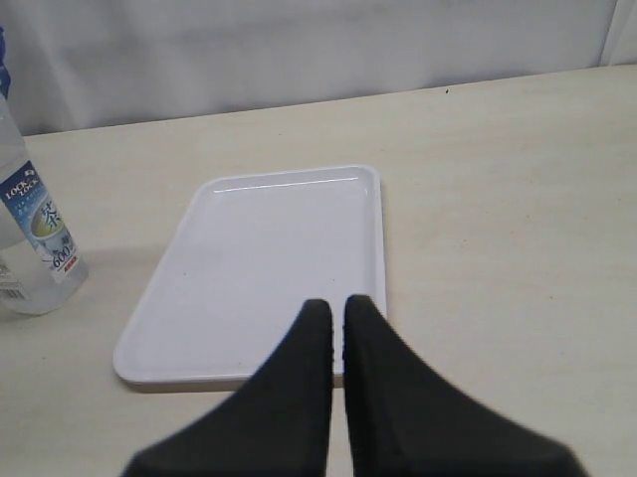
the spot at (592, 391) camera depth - 29 centimetres
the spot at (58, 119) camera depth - 75 centimetres
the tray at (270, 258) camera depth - 43 centimetres
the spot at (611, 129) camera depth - 54 centimetres
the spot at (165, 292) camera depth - 41 centimetres
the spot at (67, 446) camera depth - 31 centimetres
